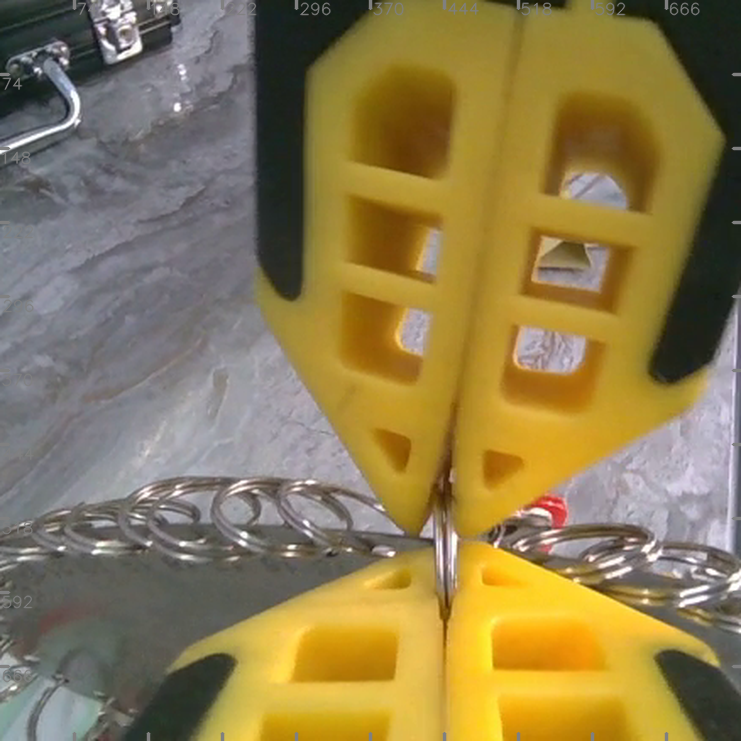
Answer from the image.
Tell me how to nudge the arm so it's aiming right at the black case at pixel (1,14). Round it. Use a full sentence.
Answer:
Centering the claw on the black case at pixel (1,14) means moving it 22 cm left and 8 cm up.
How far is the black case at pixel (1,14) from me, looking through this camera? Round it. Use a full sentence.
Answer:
The distance between the lens and the black case at pixel (1,14) is 33 cm.
